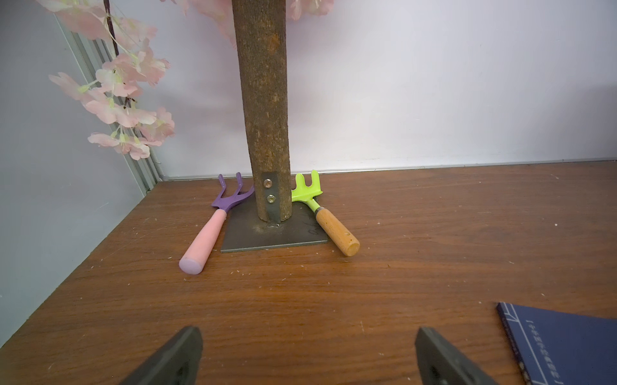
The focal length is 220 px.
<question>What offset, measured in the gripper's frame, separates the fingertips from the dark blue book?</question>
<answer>0.208 meters to the right, 0.101 meters down, 0.040 meters forward</answer>
